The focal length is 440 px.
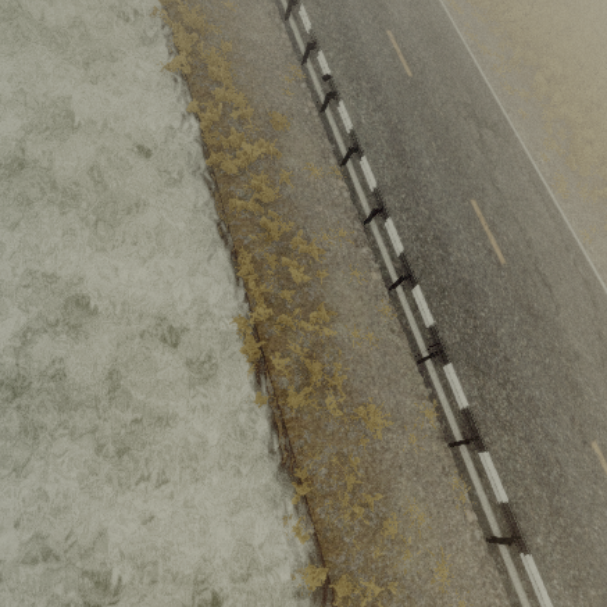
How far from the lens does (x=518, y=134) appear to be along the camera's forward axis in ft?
49.9

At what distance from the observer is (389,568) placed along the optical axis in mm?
9198

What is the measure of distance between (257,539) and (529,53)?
19684mm

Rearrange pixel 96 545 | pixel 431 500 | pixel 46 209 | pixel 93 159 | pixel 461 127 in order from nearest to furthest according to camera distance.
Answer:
pixel 96 545 → pixel 431 500 → pixel 46 209 → pixel 93 159 → pixel 461 127

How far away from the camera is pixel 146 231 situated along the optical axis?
11.1 m

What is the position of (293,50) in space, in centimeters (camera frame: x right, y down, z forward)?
(-28, -828, 1395)

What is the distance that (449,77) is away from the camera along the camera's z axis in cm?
1521

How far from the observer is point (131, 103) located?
12309mm

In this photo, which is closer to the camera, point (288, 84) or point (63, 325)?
point (63, 325)

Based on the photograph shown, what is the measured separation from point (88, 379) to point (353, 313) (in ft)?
19.4

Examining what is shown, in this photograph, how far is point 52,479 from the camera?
8.99 m

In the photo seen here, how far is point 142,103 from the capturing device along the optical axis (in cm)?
1238

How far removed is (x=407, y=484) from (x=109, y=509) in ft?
19.4

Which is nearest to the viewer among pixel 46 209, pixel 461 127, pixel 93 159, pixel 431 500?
pixel 431 500

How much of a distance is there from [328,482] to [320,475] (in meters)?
0.22

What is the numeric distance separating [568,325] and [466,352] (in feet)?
12.2

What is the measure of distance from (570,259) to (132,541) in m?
13.7

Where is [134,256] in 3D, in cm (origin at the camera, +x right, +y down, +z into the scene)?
(-392, -116, 1084)

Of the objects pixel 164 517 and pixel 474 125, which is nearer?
pixel 164 517

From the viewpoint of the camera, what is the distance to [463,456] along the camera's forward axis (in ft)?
33.6

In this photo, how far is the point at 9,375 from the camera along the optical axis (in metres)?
9.40

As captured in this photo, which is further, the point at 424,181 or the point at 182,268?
the point at 424,181

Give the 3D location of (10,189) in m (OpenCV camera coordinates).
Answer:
(-6.66, -2.67, 10.73)
